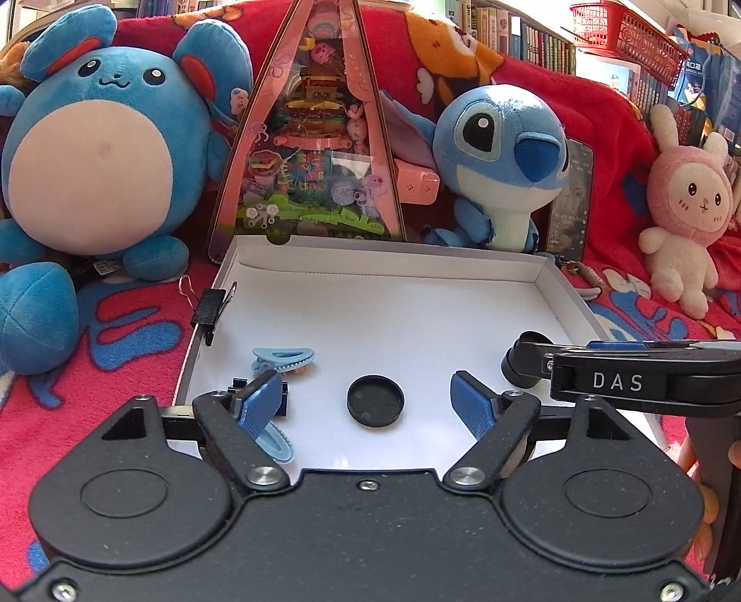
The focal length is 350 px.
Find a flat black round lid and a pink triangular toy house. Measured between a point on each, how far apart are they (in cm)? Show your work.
Flat black round lid: at (375, 401), depth: about 19.7 cm
Pink triangular toy house: at (315, 138), depth: about 25.3 cm
Gap in the image plane: about 19.1 cm
Depth gap = 25.3 - 19.7 = 5.6 cm
Total distance = sqrt(gap in the image plane^2 + depth gap^2) = sqrt(19.1^2 + 5.6^2) = 19.9 cm
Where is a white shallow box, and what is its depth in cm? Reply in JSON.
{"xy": [389, 266], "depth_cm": 29.8}
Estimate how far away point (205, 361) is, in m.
0.188
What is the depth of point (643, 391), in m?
0.105
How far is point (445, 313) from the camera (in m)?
0.275
